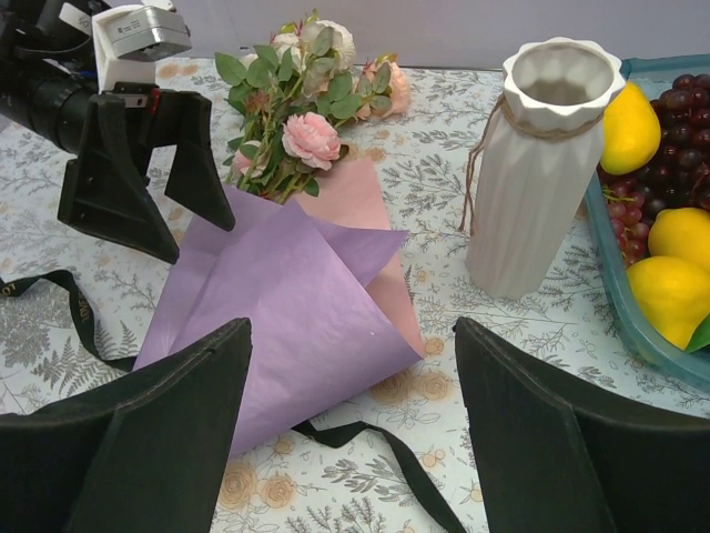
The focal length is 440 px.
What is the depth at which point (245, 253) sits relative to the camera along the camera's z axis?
0.427m

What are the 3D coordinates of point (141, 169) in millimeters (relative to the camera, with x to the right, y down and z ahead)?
(-191, -91, 386)

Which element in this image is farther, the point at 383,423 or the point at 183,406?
the point at 383,423

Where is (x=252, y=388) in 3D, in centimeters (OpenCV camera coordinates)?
(-8.5, 9.6, 35.7)

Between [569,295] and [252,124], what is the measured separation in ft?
1.490

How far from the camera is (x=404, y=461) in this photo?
1.261ft

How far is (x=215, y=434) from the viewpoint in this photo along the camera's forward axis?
0.113m

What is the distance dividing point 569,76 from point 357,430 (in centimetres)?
33.1

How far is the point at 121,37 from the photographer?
0.296 meters

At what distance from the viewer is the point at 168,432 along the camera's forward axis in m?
0.085

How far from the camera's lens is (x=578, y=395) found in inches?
3.19

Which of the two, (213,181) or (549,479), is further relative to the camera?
(213,181)

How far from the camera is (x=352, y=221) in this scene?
525 mm

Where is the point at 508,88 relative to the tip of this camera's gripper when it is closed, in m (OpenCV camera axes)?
(0.095, -0.130, 0.114)

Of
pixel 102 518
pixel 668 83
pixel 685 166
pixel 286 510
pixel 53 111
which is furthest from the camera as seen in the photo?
pixel 668 83

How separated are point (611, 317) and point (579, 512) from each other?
0.417m

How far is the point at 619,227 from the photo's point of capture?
0.432 meters

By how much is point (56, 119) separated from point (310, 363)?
273 millimetres

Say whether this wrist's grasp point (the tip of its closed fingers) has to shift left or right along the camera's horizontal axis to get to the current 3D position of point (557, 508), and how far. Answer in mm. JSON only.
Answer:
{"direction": "right", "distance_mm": 36}

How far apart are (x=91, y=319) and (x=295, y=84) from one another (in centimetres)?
37.3

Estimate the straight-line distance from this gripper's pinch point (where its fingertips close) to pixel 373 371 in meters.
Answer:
0.224

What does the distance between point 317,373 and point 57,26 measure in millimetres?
333

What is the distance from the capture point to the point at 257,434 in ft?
1.205

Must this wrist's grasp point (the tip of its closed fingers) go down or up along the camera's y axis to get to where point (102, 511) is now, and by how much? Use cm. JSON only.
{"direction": "down", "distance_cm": 1.8}

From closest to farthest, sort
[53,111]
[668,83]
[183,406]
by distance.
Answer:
[183,406] < [53,111] < [668,83]

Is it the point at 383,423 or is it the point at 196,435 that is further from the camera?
the point at 383,423

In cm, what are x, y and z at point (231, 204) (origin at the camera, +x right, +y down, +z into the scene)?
(-14.4, -7.7, 50.4)
